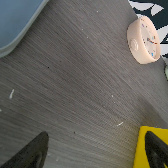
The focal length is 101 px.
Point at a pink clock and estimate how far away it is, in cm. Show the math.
Location: (142, 41)
Endpoints: (135, 20), (151, 62)
Size in pixels = √((151 - 135)² + (62 - 20)²) = 45 px
Actual size ≈ 11.6 cm
Distance from the camera = focal length × actual size / size in pixels = 101 × 11.6 / 45 = 26.0 cm
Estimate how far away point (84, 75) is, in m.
0.172
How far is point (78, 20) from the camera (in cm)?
18.3
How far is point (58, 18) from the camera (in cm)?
15.8
